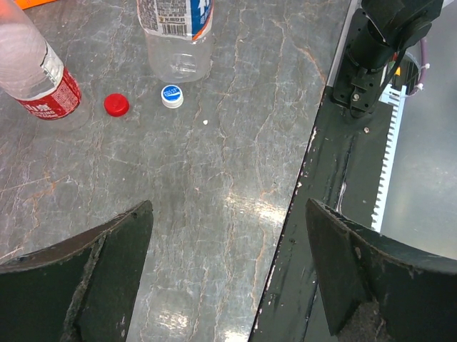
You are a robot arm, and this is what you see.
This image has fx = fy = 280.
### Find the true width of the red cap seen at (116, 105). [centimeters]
3.2 cm or so.

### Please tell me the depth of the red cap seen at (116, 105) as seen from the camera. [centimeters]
38.2 cm, roughly.

